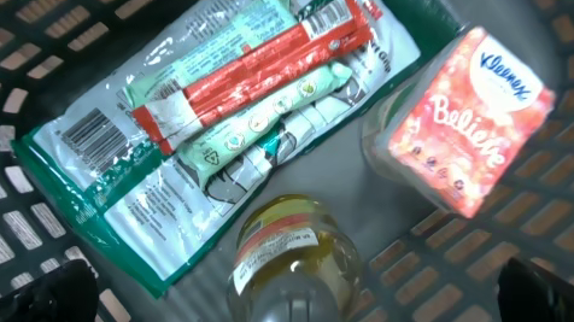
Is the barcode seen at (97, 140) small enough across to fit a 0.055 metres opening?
yes
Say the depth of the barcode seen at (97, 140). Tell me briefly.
0.25 metres from the camera.
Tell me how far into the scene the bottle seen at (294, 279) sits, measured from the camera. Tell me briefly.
0.13 metres or so.
